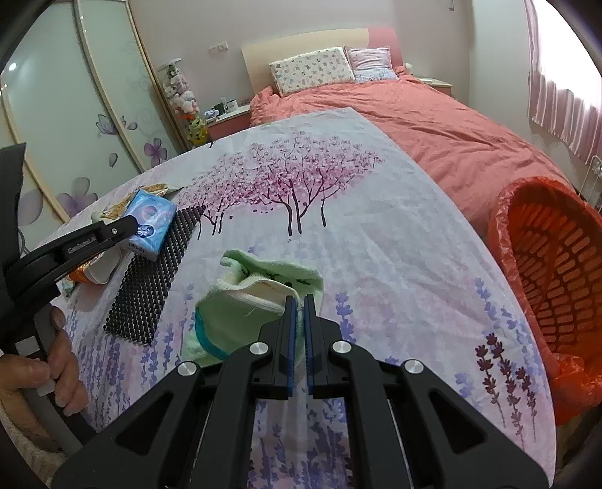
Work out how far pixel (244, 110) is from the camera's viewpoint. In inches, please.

64.4

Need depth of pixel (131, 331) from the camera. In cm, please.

14.6

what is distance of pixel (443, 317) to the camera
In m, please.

0.110

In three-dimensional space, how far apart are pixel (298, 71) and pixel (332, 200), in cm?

190.7

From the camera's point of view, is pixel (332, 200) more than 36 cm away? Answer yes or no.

No

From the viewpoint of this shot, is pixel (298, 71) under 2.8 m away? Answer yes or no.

Yes

